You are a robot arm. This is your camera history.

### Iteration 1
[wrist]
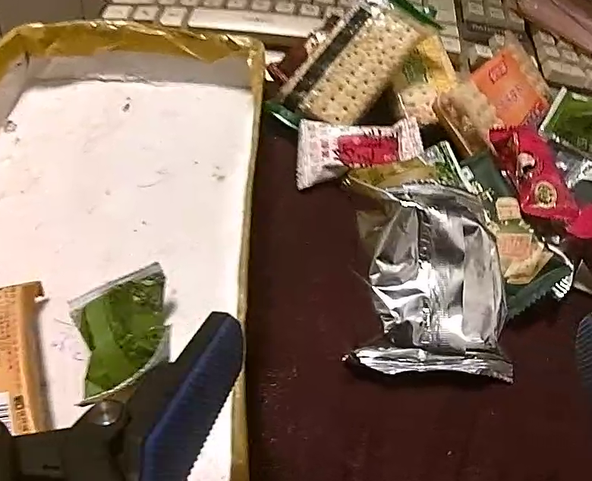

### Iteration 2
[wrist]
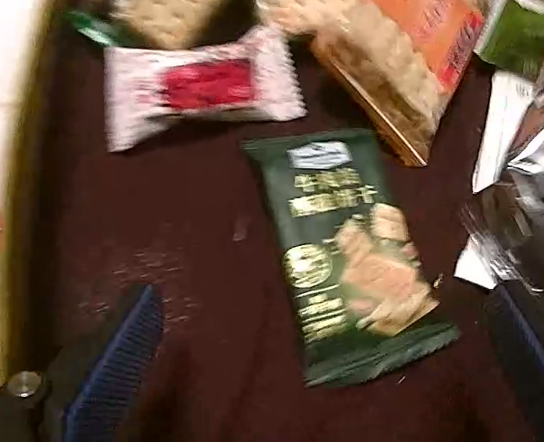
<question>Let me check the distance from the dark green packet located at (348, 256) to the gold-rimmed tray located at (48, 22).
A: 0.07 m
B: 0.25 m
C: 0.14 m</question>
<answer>C</answer>
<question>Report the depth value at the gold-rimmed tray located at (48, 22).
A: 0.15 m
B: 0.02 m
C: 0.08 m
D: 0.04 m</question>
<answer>A</answer>
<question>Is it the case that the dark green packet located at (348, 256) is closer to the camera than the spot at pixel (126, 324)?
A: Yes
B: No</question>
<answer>B</answer>
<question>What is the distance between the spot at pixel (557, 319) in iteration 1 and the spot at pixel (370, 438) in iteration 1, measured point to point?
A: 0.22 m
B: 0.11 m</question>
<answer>B</answer>
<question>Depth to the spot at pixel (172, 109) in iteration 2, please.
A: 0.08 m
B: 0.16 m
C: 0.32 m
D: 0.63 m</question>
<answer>B</answer>
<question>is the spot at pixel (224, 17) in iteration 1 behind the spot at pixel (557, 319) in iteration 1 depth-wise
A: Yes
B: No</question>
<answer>A</answer>
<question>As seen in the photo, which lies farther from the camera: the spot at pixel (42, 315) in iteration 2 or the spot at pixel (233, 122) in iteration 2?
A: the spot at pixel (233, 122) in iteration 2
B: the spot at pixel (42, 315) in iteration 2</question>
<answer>A</answer>
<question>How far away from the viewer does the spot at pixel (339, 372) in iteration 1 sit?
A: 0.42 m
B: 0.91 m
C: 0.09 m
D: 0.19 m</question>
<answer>D</answer>
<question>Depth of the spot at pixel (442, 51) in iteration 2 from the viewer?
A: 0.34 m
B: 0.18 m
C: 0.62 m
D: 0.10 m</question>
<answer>B</answer>
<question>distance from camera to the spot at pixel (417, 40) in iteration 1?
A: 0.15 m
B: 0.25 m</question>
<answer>B</answer>
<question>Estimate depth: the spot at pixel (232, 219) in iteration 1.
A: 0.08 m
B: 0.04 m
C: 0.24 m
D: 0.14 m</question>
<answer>C</answer>
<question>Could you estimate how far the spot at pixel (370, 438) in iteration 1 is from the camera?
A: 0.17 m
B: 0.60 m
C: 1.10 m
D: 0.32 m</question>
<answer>A</answer>
